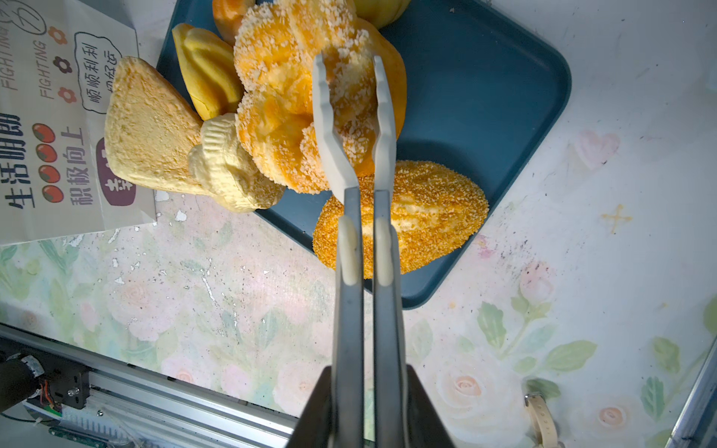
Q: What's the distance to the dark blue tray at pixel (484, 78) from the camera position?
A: 236 millimetres
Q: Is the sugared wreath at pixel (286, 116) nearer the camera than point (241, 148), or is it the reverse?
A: the sugared wreath at pixel (286, 116)
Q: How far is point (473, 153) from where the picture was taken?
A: 249 millimetres
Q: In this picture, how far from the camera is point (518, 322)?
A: 274 millimetres
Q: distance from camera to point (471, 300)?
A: 279 millimetres
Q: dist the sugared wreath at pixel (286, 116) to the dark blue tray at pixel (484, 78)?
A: 192 millimetres
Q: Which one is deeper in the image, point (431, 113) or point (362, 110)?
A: point (431, 113)
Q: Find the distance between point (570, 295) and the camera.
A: 261 millimetres
